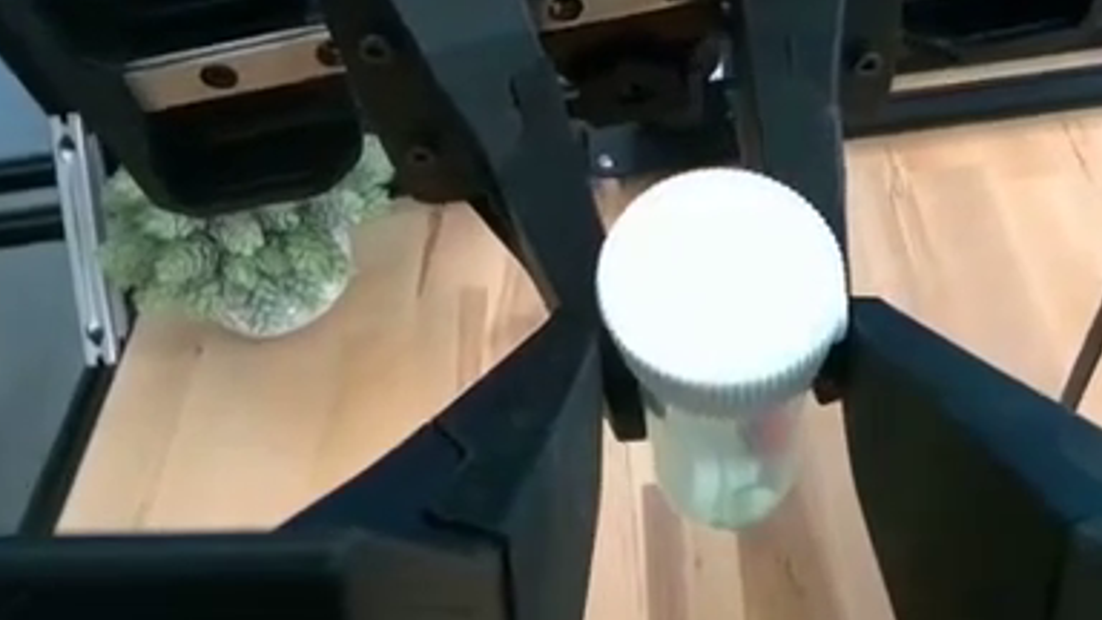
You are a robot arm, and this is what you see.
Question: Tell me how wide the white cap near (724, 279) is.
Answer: roughly 2.6 cm

